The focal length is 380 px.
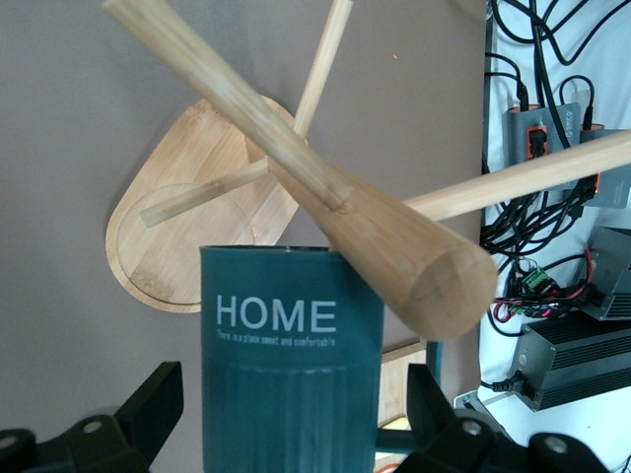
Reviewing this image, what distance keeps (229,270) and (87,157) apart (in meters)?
0.25

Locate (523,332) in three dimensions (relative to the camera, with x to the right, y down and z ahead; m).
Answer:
(0.301, 0.135, 0.559)

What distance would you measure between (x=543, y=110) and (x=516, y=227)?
138 mm

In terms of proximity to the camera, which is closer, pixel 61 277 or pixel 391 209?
pixel 391 209

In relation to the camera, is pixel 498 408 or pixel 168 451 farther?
pixel 498 408

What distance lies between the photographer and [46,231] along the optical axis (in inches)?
12.53

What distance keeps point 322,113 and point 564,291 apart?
1.393 ft

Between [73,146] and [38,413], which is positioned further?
[38,413]

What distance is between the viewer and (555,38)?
0.40 m

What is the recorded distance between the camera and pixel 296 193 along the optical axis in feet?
0.55

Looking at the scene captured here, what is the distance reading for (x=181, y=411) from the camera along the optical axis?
15.4cm

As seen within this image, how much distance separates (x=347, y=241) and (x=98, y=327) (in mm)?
342

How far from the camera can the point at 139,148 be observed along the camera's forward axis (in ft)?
1.04

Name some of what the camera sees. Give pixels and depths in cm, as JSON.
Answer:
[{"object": "cup", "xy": [289, 354], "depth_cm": 12.9}]

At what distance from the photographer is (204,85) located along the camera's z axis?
0.09 meters

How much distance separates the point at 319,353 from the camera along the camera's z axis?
13.0 cm

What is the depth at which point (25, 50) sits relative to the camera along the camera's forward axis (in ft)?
0.89

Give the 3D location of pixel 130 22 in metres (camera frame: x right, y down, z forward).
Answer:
(-0.037, -0.043, 0.074)
